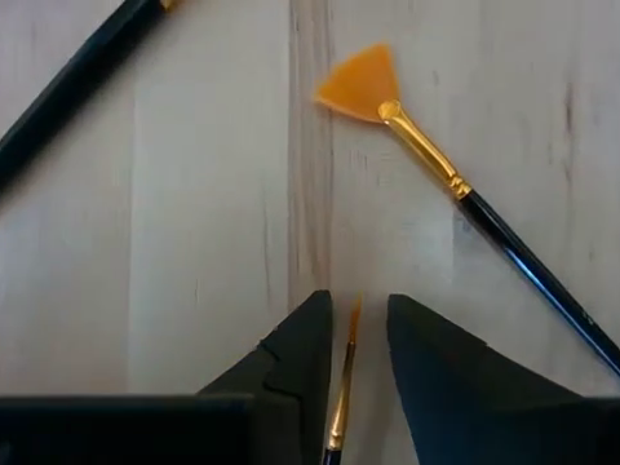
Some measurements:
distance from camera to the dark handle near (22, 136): 11.4 cm
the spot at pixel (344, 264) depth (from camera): 10.7 cm
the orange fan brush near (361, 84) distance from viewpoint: 10.7 cm
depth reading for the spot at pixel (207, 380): 10.9 cm
